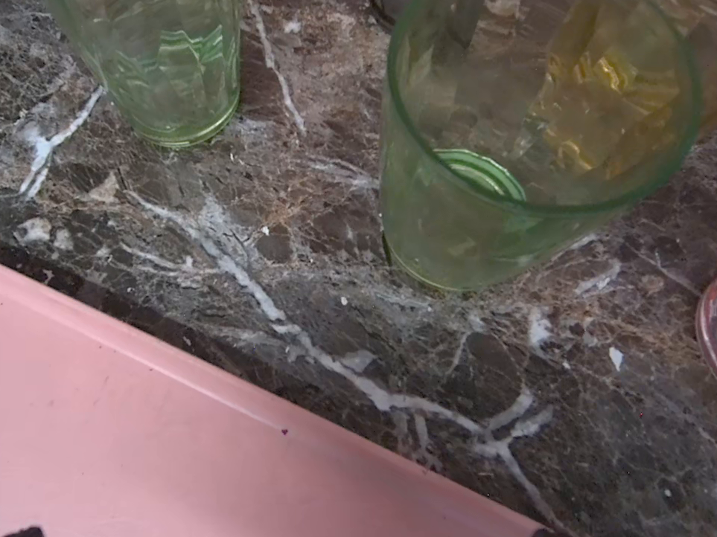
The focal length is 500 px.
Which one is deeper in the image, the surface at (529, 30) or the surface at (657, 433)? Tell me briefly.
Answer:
I think the surface at (657, 433).
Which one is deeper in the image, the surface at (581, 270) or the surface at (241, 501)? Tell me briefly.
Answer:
I think the surface at (581, 270).
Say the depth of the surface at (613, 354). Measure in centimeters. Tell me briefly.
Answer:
I'd say 22.1 cm.
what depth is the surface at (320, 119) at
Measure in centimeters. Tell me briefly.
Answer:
Close to 24.7 cm.
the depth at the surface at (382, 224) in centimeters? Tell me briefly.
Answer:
Approximately 21.6 cm.
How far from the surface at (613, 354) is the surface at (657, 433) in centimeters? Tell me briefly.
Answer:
Somewhere around 3.1 cm.
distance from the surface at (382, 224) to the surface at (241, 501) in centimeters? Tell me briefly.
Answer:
approx 11.6 cm
